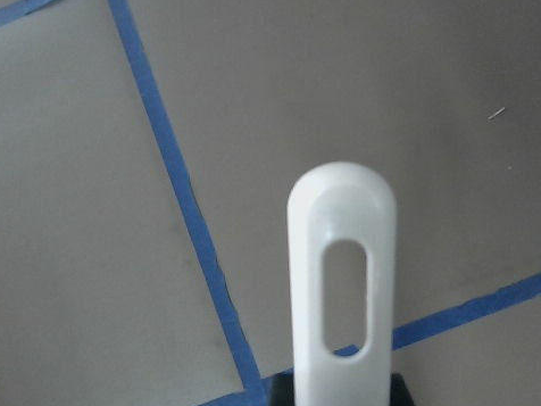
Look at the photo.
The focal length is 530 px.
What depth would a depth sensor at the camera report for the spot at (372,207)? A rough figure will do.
About 13 cm

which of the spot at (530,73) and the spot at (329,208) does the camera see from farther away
The spot at (530,73)

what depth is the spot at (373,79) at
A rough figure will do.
About 27 cm

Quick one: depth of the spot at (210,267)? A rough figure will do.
About 27 cm

